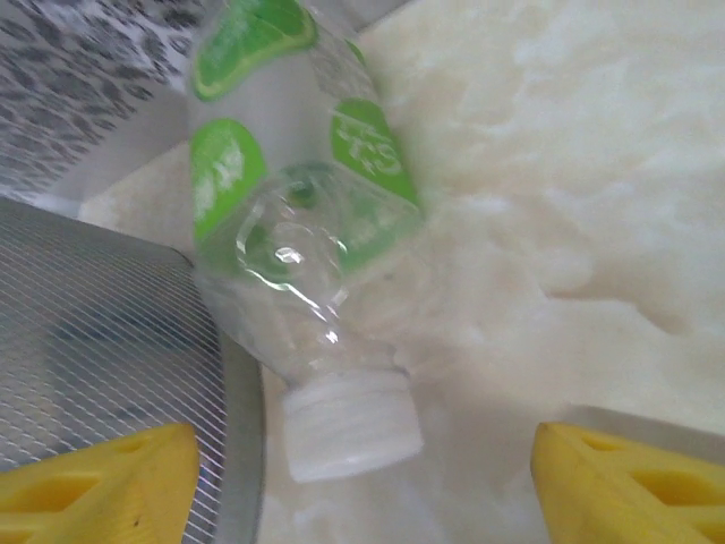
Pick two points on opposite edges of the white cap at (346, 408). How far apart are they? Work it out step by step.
Actual span ~ 2.2 cm
Edges: (339, 371), (359, 472)
Span in the image = sqrt((359 - 339)**2 + (472 - 371)**2) = 103 px
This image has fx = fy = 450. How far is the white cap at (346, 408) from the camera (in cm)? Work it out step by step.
Depth = focal length * actual span / span in the image = 450 * 2.2 / 103 = 9.6 cm
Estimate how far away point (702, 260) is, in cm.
8.9
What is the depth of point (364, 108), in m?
0.13
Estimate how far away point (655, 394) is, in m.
0.09
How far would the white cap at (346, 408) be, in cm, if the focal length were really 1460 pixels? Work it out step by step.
Depth = focal length * actual span / span in the image = 1460 * 2.2 / 103 = 31.2 cm
